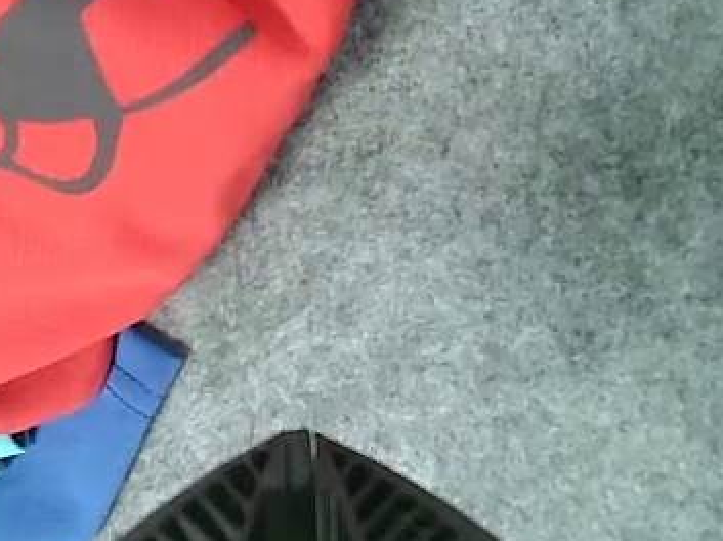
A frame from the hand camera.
Report the depth value at the spot at pixel (711, 269). [cm] Format: JSON

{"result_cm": 19.9}

Give the 3D distance separating the spot at pixel (142, 195) and the spot at pixel (711, 269). [cm] Format: JSON

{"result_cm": 12.0}

Give me the range from the camera to the spot at pixel (533, 17). [cm] Format: JSON

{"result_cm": 20.5}

distance from camera to the spot at pixel (142, 195) in cm? Format: JSON

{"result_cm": 17.6}

Is the spot at pixel (668, 74) less than 40 centimeters out from the lens? Format: JSON

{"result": true}

The spot at pixel (545, 23) closer than 11 centimeters to the lens? Format: JSON

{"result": false}

